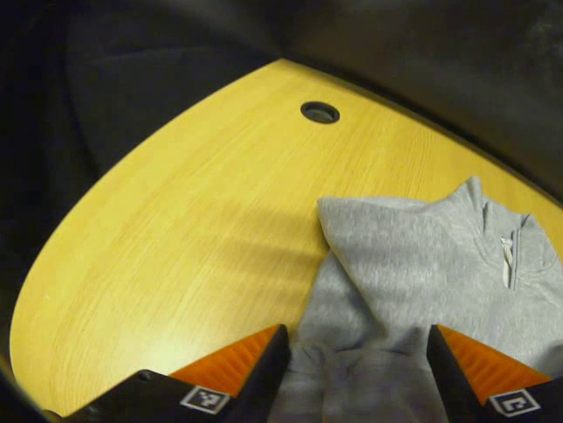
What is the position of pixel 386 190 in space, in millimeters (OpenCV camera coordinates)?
(110, -26, 279)

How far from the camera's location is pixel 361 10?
234 millimetres

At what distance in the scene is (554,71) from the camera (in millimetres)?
166

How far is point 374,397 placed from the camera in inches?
4.91

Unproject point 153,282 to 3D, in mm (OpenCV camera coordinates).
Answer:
(-102, 59, 194)

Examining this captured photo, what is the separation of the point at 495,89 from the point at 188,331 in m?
0.43

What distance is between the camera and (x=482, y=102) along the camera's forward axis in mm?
271

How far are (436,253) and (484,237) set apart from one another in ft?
0.47

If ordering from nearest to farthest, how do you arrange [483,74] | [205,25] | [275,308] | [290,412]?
[290,412] → [275,308] → [483,74] → [205,25]

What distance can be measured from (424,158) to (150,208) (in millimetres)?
325

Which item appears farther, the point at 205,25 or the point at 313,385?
the point at 205,25

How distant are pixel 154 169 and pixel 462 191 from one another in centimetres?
33.9

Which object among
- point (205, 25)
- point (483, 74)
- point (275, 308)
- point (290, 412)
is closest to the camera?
point (290, 412)

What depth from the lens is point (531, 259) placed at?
8.47 inches

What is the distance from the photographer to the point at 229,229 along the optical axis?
0.23 metres

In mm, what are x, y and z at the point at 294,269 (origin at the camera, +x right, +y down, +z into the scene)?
(9, 51, 214)

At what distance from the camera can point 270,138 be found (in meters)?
0.30

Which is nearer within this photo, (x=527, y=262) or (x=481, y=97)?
(x=527, y=262)

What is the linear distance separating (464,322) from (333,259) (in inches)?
4.08

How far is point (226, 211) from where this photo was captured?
23.9cm

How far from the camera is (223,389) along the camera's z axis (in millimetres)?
82

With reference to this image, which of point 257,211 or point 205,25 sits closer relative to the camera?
point 257,211

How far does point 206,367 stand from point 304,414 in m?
0.08
